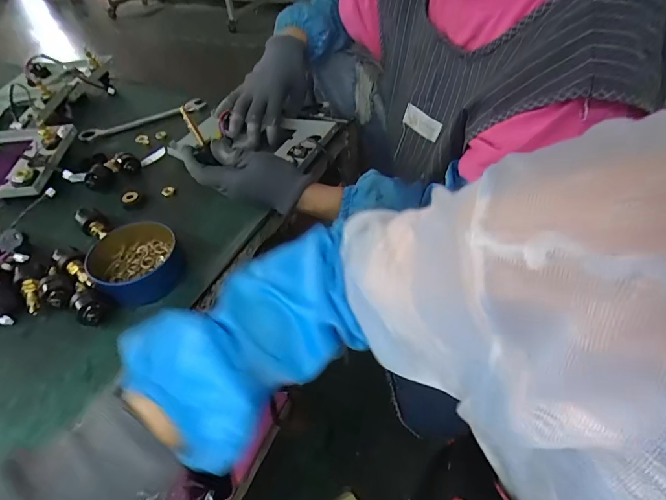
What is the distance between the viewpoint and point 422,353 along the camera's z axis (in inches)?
11.76

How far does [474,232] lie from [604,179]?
2.27 inches

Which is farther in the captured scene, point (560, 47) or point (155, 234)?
point (155, 234)

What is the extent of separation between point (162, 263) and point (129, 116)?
1.396 feet

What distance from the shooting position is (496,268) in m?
0.19

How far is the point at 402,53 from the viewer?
0.55m

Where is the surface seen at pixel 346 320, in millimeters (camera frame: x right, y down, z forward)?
(11, 53, 300)

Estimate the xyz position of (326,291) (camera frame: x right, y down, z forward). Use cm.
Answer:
(-0.5, 3.1, 29.0)

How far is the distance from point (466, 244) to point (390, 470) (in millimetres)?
947

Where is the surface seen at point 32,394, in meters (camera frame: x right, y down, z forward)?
(-0.283, 0.135, 0.372)

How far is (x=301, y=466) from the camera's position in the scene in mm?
942

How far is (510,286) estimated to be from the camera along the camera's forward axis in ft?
0.61

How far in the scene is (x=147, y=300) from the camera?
0.43m

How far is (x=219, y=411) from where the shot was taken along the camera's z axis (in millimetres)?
231

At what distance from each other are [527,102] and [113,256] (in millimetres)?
487

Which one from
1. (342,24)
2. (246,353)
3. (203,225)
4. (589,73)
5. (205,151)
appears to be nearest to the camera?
(246,353)

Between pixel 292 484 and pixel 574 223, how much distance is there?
0.97 metres

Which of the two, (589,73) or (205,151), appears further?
(205,151)

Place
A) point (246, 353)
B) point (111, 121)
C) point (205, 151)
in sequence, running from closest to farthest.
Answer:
point (246, 353), point (205, 151), point (111, 121)

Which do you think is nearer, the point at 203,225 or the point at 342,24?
the point at 203,225

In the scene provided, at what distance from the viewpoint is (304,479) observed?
0.94m

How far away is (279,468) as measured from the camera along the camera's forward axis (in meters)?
0.93

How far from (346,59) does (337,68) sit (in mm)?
27
